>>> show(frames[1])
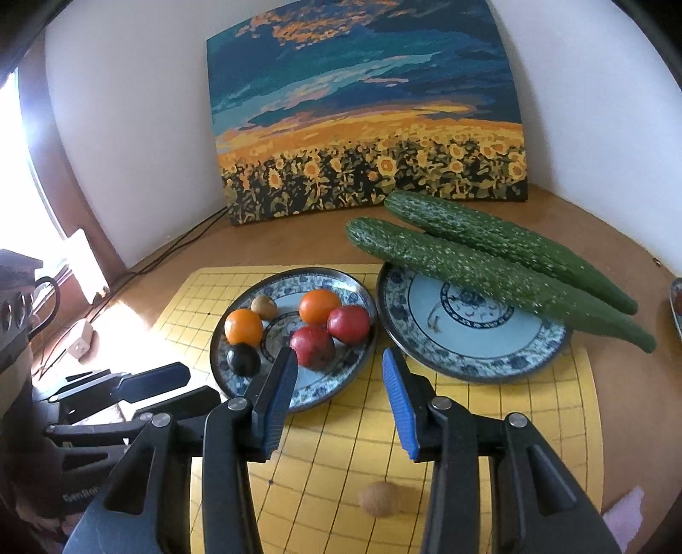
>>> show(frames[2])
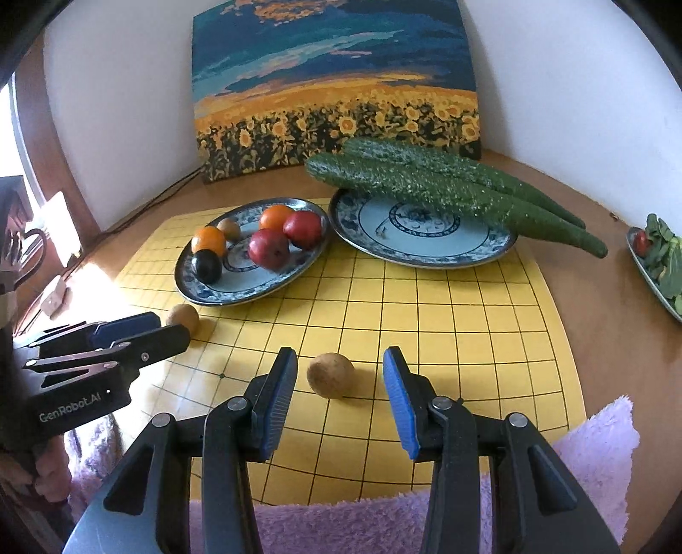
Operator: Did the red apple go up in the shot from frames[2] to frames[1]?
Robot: no
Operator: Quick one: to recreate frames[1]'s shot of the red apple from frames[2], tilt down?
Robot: no
